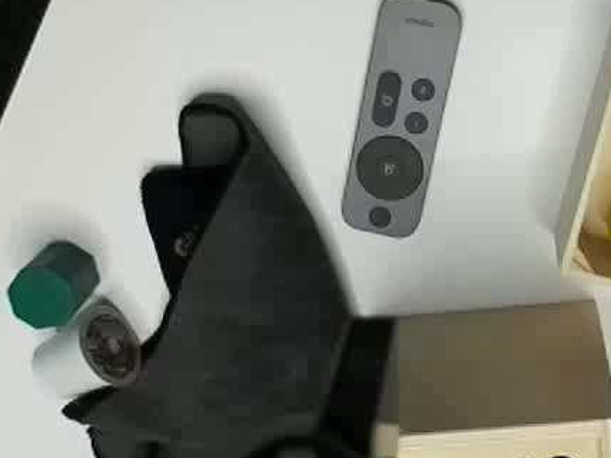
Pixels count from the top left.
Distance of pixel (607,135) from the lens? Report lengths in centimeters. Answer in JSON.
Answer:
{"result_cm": 58.4}
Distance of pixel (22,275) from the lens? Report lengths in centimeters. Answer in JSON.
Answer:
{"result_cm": 64.6}
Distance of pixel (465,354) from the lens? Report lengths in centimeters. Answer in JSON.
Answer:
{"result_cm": 59.5}
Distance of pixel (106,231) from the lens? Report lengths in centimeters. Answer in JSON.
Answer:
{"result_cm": 66.5}
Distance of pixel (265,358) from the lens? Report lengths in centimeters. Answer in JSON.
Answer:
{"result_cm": 64.0}
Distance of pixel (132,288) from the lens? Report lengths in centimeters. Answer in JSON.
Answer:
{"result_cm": 67.6}
